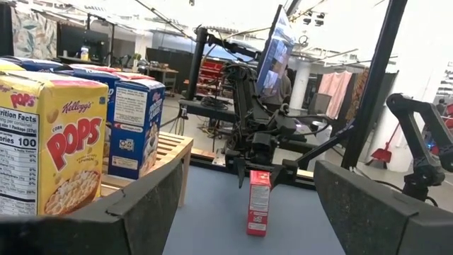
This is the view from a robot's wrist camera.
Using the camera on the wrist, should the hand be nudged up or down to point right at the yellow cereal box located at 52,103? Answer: up
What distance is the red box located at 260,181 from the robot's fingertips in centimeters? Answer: 36.7
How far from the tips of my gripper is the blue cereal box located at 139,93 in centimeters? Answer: 20.3
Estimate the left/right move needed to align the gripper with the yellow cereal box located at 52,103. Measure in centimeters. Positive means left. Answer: 13.6
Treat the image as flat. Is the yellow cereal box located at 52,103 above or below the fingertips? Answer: above
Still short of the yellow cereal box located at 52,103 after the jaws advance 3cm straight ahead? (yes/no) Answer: yes
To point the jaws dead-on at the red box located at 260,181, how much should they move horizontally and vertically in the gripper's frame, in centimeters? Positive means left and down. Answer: -5.3, 20.1
